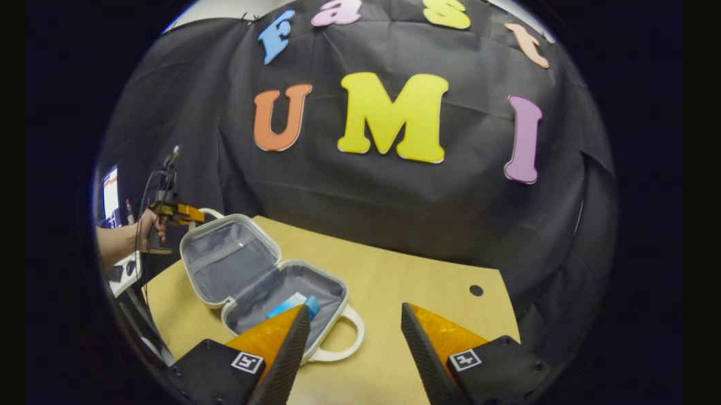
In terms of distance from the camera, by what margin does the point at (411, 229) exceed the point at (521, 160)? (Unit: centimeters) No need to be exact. 21
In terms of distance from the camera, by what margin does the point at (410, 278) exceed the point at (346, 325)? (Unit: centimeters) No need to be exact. 20
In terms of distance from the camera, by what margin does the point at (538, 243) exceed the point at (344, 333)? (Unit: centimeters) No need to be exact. 20
